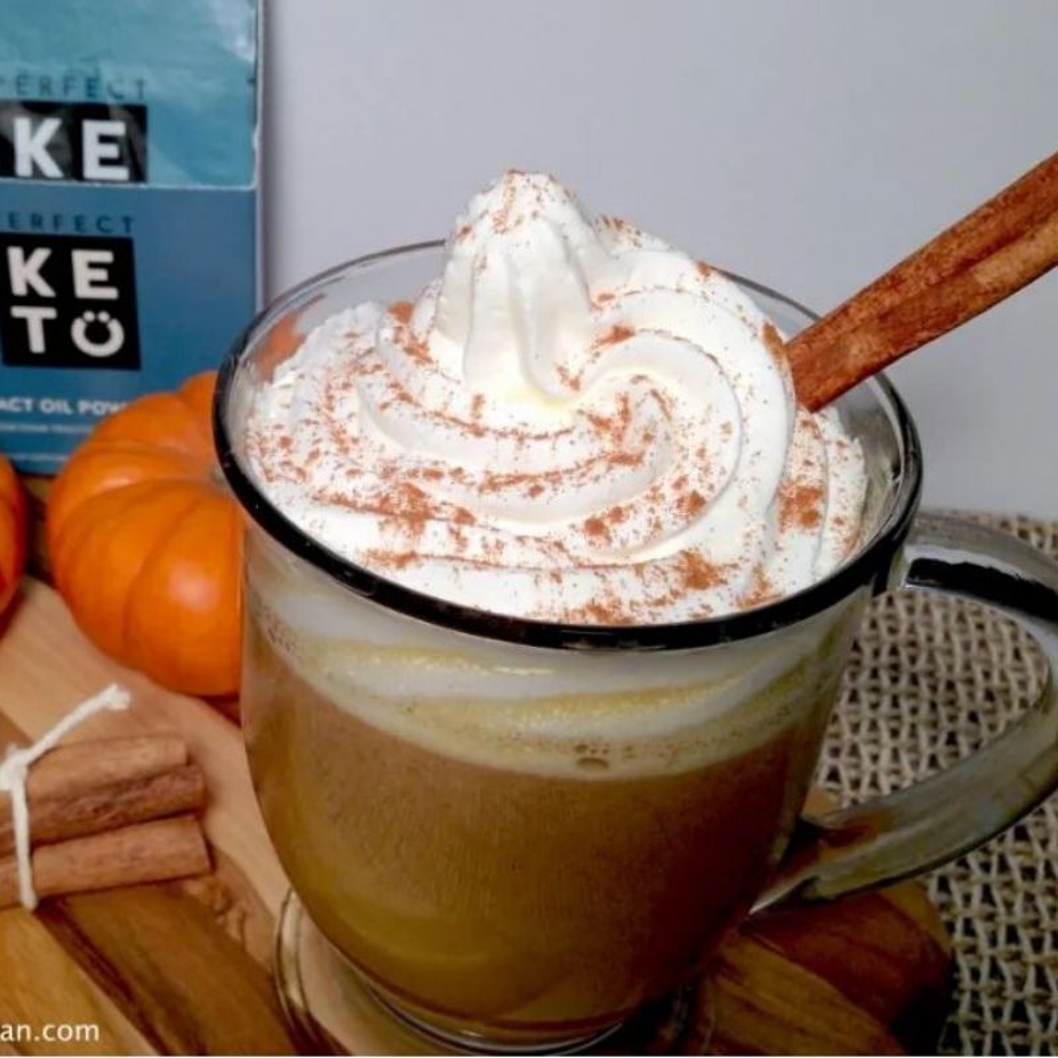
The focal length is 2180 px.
**Question:** Is the orange pumpkin at (154,541) or is the clear glass mug rim at (552,631) the farther one from the camera?
**Answer:** The orange pumpkin is the farther one.

**Question:** Would you say the cinnamon stick at (103,763) or the whipped cream swirl at (560,431) is farther from the camera?
**Answer:** I'd go with the cinnamon stick.

**Question:** Tell me how long the clear glass mug rim at (552,631) is, end to end. Use cm. Round it.
**Answer:** I'd guess 8 centimetres.

**Question:** Judging from the image, how far is the orange pumpkin at (154,541) from the cinnamon stick at (103,763) in cm? Round it.
**Answer:** My estimate is 5 centimetres.

